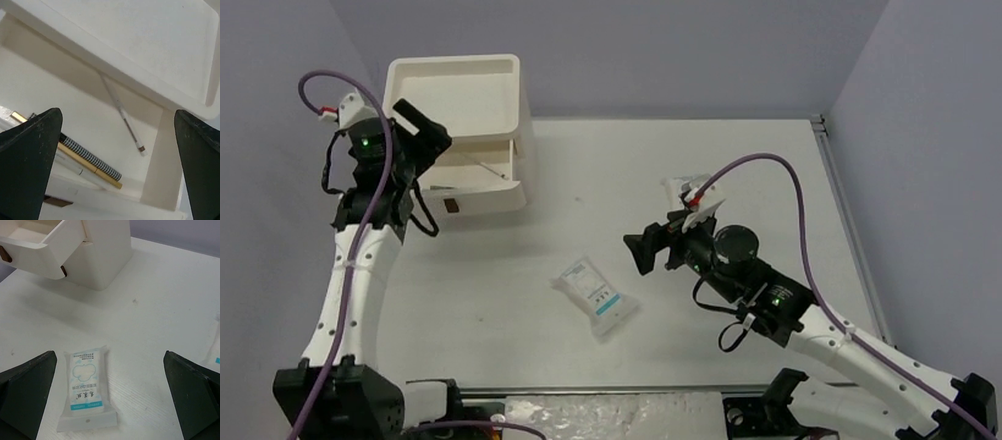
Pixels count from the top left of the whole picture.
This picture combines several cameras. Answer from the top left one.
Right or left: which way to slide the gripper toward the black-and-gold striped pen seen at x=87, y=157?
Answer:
Left.
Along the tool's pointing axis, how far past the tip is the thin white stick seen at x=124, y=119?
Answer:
82 millimeters.
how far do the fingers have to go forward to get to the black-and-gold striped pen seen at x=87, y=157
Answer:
25 millimeters.
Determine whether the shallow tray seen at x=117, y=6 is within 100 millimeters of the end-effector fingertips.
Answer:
No.
